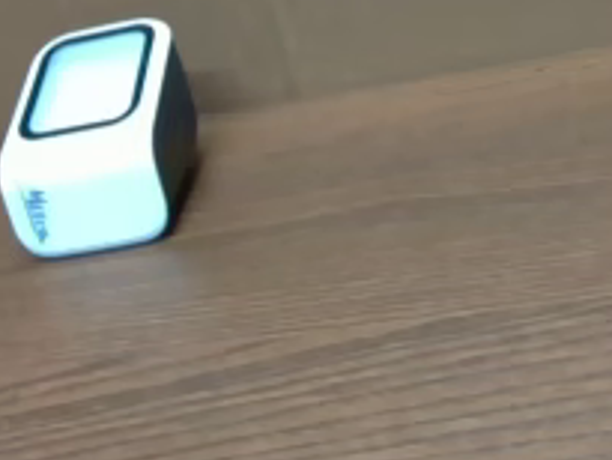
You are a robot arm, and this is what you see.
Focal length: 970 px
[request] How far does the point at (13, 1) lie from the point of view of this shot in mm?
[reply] ~674 mm
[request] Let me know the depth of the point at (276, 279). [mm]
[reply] ~484 mm
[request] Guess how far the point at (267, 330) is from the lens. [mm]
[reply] ~450 mm
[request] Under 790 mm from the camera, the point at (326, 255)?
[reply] yes
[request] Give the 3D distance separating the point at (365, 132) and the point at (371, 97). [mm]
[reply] ~49 mm
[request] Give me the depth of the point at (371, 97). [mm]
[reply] ~629 mm
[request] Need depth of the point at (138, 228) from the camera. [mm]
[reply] ~541 mm
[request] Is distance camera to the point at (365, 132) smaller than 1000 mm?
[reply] yes
